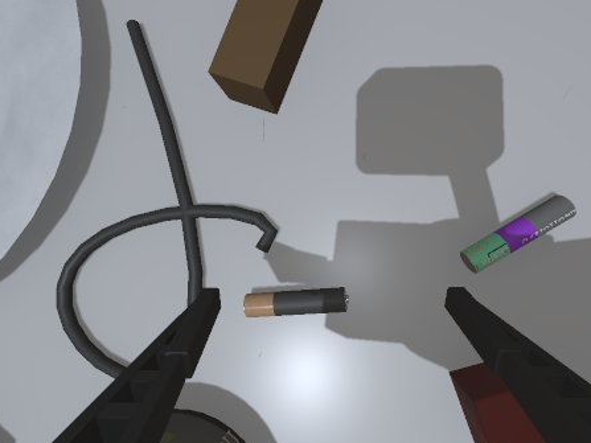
need distance the block at (504, 429) to the battery at (295, 302)
a. 0.04 m
b. 0.06 m
c. 0.12 m
d. 0.08 m
d.
Distance from the point at (514, 101) to the point at (11, 374)?
a. 0.27 m
b. 0.50 m
a.
Quick one: depth of the point at (514, 101)?
a. 0.05 m
b. 0.14 m
c. 0.03 m
d. 0.08 m
b.
How far is the point at (11, 374) from me, looking through this camera?
a. 0.05 m
b. 0.02 m
c. 0.09 m
d. 0.17 m
d.
In the actual world, the point at (70, 35) is how far from the point at (398, 172)?
a. 0.08 m
b. 0.06 m
c. 0.12 m
d. 0.17 m
d.
If I'm looking through this camera, how far away is the block at (504, 429)?
a. 0.20 m
b. 0.10 m
b.
Give the depth of the battery at (295, 302) relative to the camera.
a. 0.07 m
b. 0.27 m
c. 0.56 m
d. 0.14 m
d.
